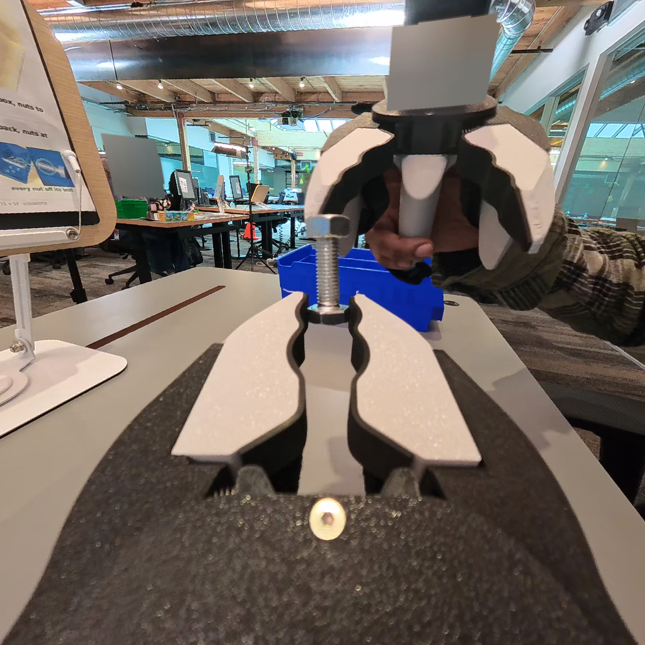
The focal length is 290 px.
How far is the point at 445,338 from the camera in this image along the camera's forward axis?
1.587 ft

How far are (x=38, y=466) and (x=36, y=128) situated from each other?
1.034 feet

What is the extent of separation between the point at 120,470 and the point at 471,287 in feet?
0.983

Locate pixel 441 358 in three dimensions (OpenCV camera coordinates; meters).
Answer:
(0.037, 0.011, 0.090)

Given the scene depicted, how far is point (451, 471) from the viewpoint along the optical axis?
6.1 cm

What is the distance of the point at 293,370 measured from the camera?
0.085 metres

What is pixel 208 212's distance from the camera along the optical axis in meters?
3.120

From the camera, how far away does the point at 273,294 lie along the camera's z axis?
656 mm

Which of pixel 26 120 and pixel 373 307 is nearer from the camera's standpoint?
pixel 373 307

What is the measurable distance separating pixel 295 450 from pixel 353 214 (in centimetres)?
14.4

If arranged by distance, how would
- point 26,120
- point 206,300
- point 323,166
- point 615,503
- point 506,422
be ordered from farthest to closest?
1. point 206,300
2. point 26,120
3. point 615,503
4. point 323,166
5. point 506,422

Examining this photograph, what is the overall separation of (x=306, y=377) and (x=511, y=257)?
0.248 m

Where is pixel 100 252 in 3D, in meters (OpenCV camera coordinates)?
(-3.234, -1.036, 4.380)

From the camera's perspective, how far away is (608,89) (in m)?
3.109

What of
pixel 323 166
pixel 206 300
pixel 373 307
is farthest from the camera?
pixel 206 300

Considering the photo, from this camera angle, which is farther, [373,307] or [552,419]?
[552,419]

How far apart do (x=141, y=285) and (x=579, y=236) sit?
29.82 inches

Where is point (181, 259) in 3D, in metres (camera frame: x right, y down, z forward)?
(-1.339, -0.601, 2.824)

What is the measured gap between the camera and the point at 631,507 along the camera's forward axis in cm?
21.8

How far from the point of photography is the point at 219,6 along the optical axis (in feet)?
10.671

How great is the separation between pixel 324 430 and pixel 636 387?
93.68 inches

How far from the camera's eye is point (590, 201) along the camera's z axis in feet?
10.725

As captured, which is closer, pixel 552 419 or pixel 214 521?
pixel 214 521
